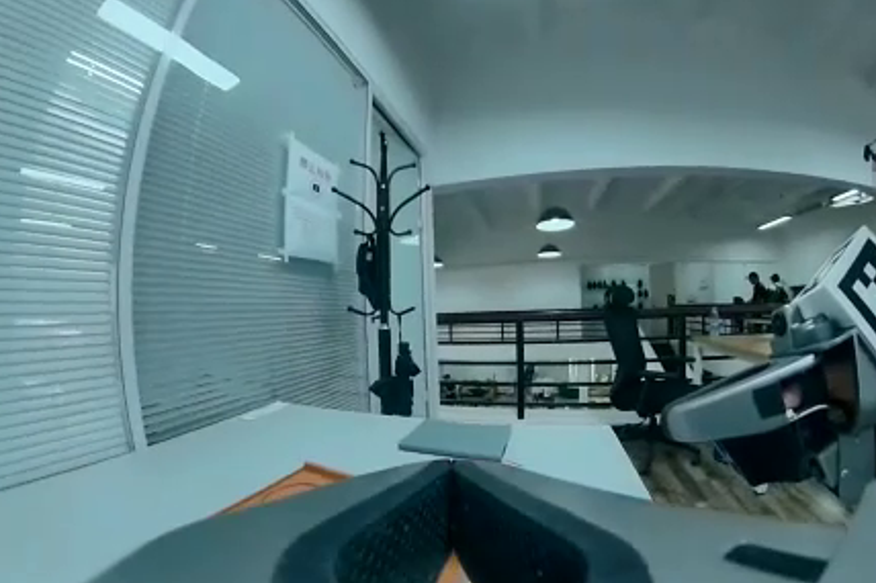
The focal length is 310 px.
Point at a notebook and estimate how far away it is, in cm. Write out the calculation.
Pixel: (457, 440)
Endpoints: (406, 436), (508, 443)
Size in the image = sqrt((508 - 406)**2 + (443 - 436)**2) = 102 px
Real size ~ 22.4 cm
Depth = focal length * real size / size in the image = 310 * 22.4 / 102 = 68.1 cm
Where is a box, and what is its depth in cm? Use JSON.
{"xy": [279, 489], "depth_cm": 34.5}
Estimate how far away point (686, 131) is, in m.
2.03
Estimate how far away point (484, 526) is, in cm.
8.7
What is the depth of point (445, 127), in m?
2.65
